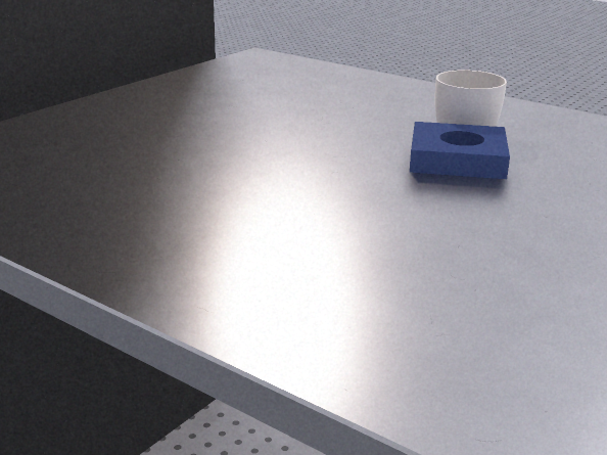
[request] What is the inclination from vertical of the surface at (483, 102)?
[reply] 3 degrees
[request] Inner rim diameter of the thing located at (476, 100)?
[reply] 0.065 m
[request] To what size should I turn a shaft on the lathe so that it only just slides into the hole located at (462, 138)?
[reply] 0.041 m
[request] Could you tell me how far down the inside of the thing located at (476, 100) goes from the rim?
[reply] 0.052 m
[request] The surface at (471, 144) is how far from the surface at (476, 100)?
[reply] 0.046 m
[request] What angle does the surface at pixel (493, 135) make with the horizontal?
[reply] 0 degrees
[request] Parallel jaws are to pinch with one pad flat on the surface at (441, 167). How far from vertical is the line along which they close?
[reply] 90 degrees
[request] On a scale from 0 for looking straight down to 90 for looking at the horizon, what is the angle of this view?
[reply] 64 degrees
